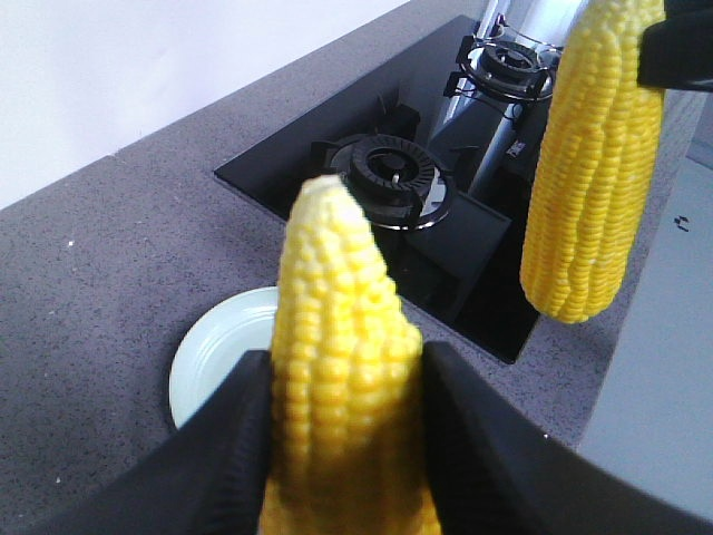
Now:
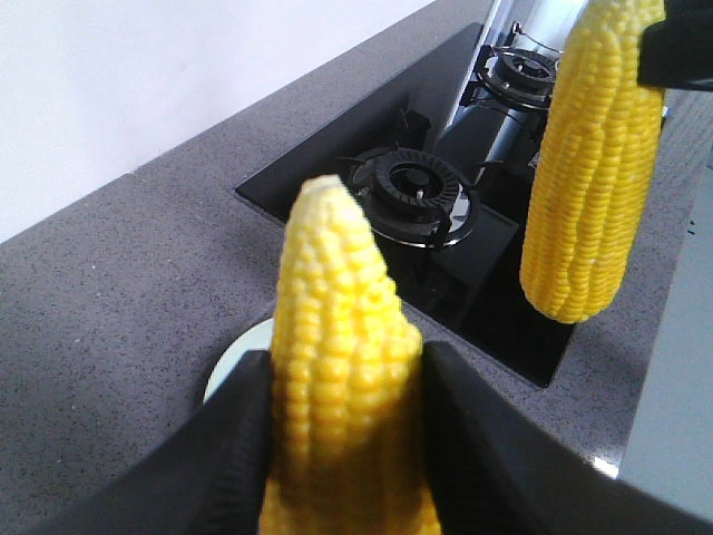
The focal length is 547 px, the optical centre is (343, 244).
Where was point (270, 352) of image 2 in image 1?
on the gripper
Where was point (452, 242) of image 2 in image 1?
[428, 224]
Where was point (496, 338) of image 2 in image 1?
[465, 316]
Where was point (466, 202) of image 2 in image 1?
[443, 187]
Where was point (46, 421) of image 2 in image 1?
[18, 387]
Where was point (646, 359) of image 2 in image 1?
[614, 339]
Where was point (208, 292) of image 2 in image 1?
[183, 269]
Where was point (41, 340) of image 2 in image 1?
[17, 311]
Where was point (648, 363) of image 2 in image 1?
[616, 343]
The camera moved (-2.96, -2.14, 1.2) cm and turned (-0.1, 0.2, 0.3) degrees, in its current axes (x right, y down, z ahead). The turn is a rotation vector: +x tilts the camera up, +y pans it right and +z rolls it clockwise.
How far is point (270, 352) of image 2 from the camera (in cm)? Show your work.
Match in image 1: it moves with the camera, so can't triangulate
Estimated depth ≈ 11.1 cm
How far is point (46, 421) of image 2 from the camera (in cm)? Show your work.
Match in image 1: (18, 387)
Lens distortion: small
Corrected for the turn = (18, 387) rotated by (0.1, -0.2, -0.3) degrees = (16, 388)
Parallax in y = 388 - 421 = -33 px
Pixels from centre = 388 - 244 = 144 px
Depth = (focal length · move down - pixels from centre · move ahead) / parallax = (547 · (-2.14) - 144 · 1.2) / (-33) = (-1170.58 - 172.8) / (-33) = -1343.38 / (-33) = 40.7 cm
